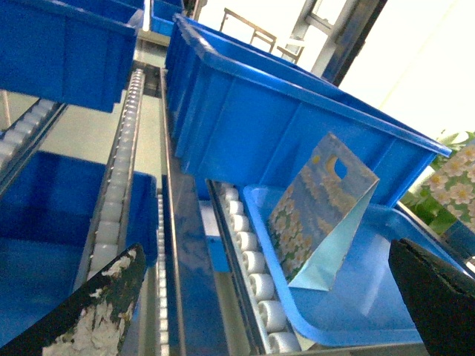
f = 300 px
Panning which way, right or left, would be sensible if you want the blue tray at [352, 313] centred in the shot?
Right

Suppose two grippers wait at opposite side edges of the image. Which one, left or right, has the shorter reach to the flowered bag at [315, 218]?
Right

